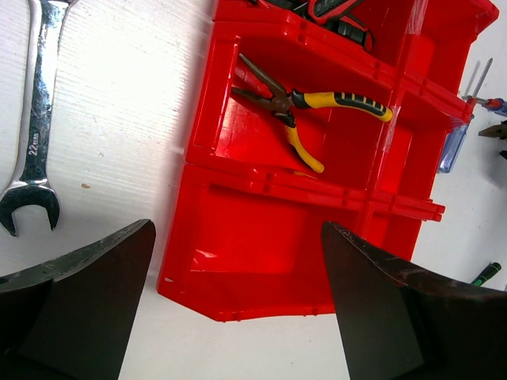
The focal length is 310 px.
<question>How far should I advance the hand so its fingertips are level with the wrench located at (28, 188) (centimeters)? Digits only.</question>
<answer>7</answer>
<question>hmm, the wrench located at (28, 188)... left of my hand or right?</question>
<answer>left</answer>
